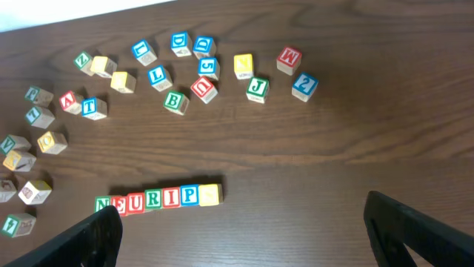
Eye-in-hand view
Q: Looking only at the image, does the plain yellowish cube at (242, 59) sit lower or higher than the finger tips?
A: In the image, the plain yellowish cube at (242, 59) appears higher than the finger tips.
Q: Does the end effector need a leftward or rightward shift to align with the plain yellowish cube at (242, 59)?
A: It's right for the plain yellowish cube at (242, 59).
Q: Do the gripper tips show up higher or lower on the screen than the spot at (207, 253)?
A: In the picture, the gripper tips appear higher than the spot at (207, 253).
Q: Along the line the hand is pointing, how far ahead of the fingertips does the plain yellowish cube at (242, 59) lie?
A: About 342 millimeters.
